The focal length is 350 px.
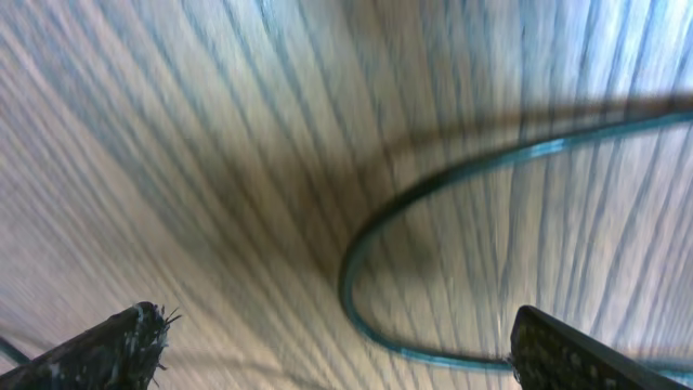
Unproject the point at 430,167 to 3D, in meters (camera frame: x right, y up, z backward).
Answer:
(0.026, 0.008, -0.105)

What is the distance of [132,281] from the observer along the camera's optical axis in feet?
0.462

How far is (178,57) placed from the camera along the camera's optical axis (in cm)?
9.5

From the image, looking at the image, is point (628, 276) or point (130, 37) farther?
point (628, 276)

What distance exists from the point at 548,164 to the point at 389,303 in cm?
7.4

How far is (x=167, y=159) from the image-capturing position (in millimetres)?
111

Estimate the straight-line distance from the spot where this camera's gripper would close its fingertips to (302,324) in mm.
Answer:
57

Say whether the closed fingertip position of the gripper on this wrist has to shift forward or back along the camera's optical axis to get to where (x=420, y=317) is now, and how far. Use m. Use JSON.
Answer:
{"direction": "forward", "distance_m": 0.043}

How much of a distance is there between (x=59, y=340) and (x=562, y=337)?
0.208 m

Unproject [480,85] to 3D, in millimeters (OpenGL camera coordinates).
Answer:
(36, 29, -92)

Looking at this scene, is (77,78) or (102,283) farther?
(102,283)

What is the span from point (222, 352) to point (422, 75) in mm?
146

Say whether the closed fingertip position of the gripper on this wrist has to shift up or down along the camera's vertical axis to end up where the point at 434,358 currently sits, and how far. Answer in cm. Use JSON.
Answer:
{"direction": "down", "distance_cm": 3.6}

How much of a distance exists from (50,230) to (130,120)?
2.49 inches

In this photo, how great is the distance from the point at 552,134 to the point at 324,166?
66 mm

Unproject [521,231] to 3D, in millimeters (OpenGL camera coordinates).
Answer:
(58, -12, -114)

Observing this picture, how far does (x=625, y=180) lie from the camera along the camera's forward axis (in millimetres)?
103

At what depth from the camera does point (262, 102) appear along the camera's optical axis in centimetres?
9.9

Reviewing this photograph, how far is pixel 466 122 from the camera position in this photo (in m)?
0.098

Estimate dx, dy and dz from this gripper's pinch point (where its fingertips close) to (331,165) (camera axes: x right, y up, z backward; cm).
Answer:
(-0.3, 4.3, -1.3)

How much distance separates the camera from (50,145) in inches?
4.41

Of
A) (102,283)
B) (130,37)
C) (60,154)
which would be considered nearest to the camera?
(130,37)

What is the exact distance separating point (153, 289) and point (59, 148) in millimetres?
63

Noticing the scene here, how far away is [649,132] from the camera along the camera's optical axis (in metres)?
0.095

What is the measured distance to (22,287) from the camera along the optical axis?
0.148 m

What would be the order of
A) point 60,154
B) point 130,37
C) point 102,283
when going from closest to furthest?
point 130,37
point 60,154
point 102,283
